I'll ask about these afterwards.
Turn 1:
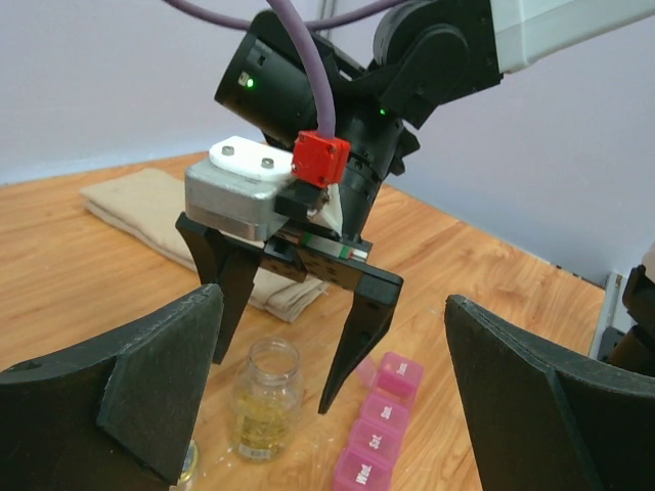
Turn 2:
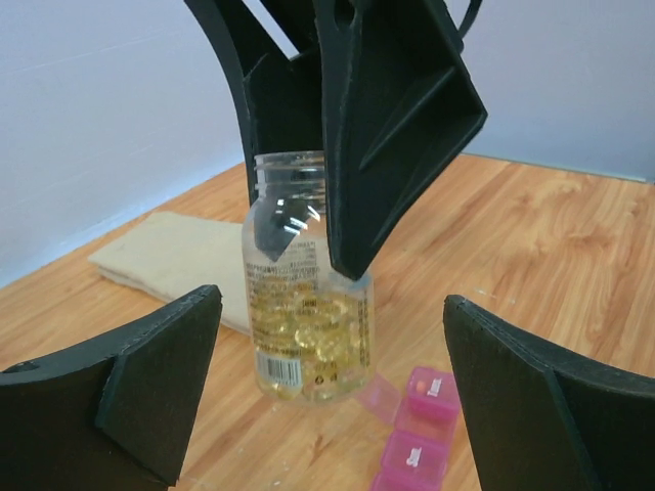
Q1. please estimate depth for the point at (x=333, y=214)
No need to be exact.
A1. 13 centimeters

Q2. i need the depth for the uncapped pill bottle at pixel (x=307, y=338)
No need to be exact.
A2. 14 centimeters

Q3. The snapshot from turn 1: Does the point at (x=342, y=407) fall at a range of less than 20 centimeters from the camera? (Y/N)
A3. N

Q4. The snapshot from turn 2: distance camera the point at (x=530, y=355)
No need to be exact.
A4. 9 centimeters

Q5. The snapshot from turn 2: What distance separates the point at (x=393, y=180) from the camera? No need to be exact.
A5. 14 centimeters

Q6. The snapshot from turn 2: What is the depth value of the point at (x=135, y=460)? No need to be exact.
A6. 9 centimeters

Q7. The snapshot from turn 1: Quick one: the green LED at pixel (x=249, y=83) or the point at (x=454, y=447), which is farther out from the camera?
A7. the point at (x=454, y=447)

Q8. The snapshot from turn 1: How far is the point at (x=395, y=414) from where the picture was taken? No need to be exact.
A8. 33 centimeters

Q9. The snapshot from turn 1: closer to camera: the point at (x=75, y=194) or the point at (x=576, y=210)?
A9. the point at (x=75, y=194)

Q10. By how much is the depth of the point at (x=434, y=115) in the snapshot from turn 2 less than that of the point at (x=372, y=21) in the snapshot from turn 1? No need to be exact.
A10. 68 centimeters

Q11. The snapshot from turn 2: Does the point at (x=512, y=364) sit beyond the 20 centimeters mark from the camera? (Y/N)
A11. N

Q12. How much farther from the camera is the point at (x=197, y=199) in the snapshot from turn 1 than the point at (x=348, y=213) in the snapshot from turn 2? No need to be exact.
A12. 4 centimeters

